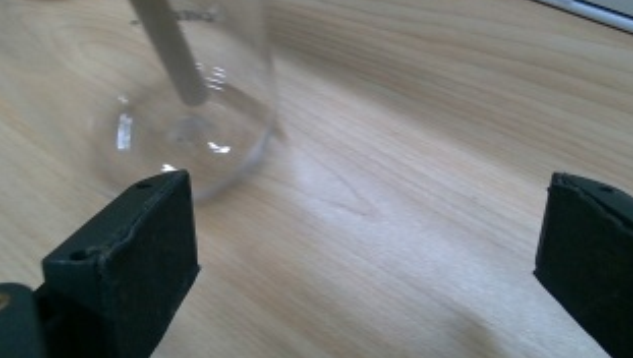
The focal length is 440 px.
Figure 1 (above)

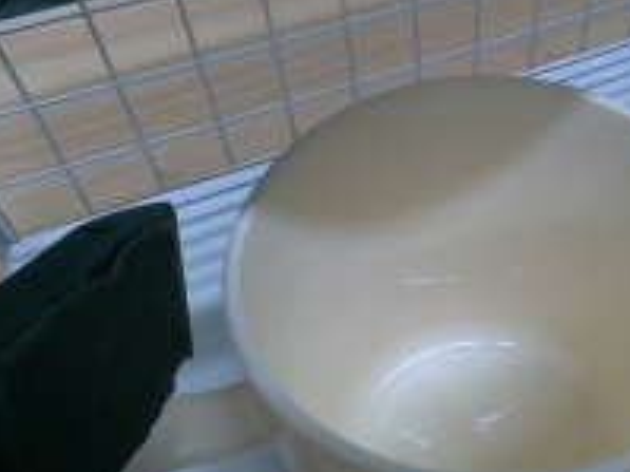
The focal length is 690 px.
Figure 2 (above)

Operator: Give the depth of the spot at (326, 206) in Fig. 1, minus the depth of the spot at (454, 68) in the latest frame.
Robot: -0.149 metres
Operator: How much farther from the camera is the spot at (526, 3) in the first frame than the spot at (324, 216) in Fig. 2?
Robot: 0.054 metres
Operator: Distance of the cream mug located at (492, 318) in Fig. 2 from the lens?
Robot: ~0.168 metres
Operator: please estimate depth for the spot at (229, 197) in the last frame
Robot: ~0.250 metres
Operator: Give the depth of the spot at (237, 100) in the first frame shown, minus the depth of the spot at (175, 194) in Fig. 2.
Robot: -0.085 metres
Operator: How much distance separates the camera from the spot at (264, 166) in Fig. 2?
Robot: ~0.258 metres
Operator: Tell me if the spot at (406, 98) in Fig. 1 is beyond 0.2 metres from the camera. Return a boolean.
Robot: false
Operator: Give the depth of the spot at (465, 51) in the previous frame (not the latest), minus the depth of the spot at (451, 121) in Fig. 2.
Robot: 0.040 metres
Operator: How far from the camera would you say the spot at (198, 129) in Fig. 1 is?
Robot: ~0.165 metres
